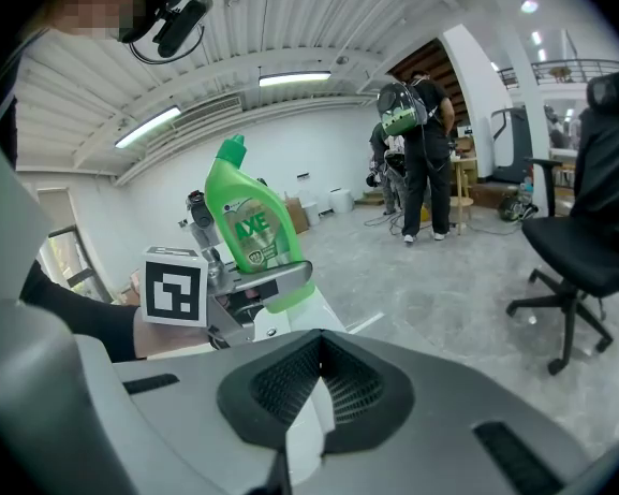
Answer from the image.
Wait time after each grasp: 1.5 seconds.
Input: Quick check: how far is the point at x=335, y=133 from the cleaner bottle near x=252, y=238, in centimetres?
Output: Roughly 419 centimetres.
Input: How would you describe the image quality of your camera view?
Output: The view is brightly lit, with strong fisheye distortion and dark corners.
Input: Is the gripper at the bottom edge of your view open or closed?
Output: It looks closed, or nearly so.
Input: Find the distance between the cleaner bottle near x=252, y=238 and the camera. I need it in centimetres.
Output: Roughly 19 centimetres.
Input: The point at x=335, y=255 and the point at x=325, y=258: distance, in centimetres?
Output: The distance is about 11 centimetres.
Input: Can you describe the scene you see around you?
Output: I see an indoor workspace with white walls, a white ribbed ceiling and a shiny grey floor. A green bottle is held by a metal gripper beside a white block with a black square marker, and someone's arm is nearby. Farther back, people are standing, one of them wearing a backpack, and a black office chair is on the right.
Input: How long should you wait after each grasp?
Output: 1.5 seconds
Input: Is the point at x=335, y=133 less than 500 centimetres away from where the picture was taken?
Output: yes
